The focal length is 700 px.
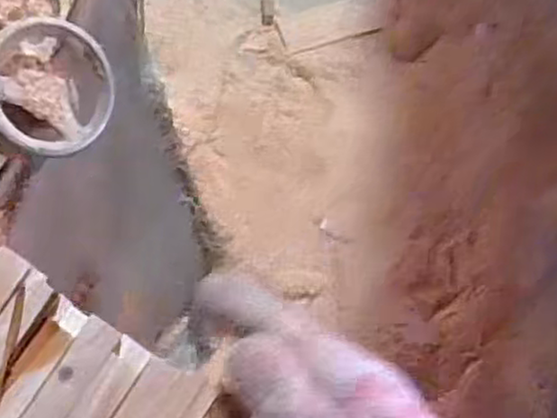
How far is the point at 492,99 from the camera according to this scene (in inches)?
50.80

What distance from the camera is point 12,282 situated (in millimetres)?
332

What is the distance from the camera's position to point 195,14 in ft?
4.135

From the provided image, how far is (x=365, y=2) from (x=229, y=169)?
37.6 cm

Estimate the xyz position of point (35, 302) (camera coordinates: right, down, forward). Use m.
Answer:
(-0.121, 0.046, 0.333)

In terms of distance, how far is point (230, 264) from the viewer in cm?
112.9

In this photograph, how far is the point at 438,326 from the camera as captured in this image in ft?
3.957

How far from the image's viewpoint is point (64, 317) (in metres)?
0.337

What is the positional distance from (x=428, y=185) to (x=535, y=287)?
9.56 inches

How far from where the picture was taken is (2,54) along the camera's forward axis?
500mm

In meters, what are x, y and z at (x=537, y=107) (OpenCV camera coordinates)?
(0.424, -0.161, 1.311)

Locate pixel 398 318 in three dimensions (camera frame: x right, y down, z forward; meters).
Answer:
(0.190, 0.184, 1.181)

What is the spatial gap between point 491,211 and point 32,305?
1.057m

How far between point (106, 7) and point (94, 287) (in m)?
0.426

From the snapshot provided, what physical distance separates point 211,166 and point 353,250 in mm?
274

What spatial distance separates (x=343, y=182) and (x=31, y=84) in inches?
30.48

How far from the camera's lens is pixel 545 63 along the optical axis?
4.462ft

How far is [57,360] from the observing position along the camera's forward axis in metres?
0.328
